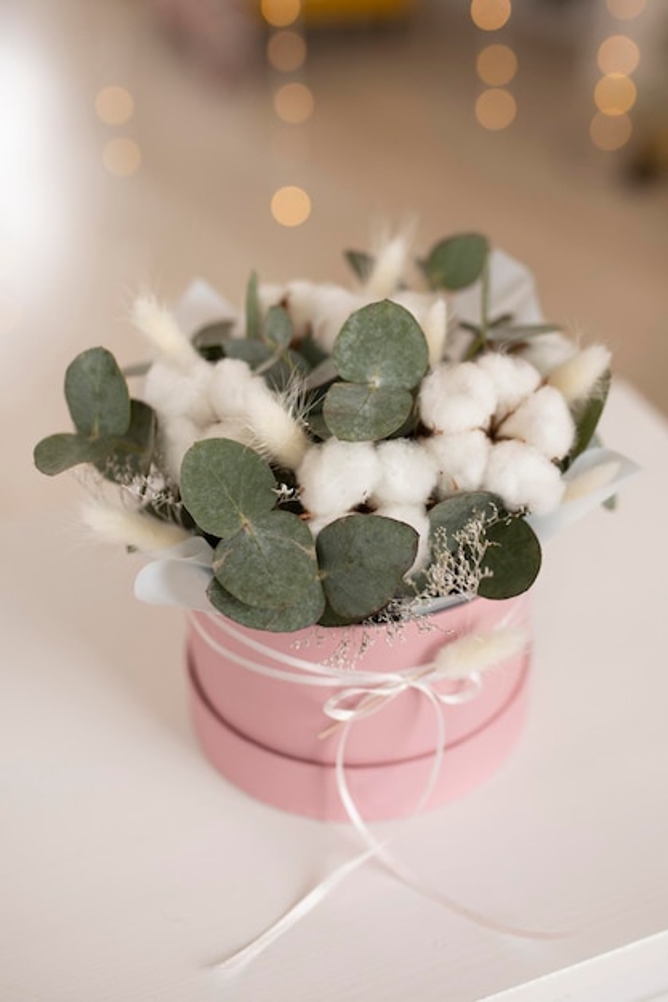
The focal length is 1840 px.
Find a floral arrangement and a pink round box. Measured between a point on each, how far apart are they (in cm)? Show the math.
Floral arrangement: pixel (343, 440), depth ≈ 78.4 cm
Pink round box: pixel (348, 669), depth ≈ 80.7 cm
Offset across the image ≈ 10.0 cm
Depth offset = 80.7 − 78.4 = 2.3 cm
Total distance = √(offset across the image² + depth offset²) = √(10.0² + 2.3²) = 10.3 cm
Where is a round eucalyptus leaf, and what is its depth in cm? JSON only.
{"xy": [269, 615], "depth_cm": 77.3}
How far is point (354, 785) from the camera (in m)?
0.86
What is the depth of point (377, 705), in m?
0.83
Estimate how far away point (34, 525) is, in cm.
105.2
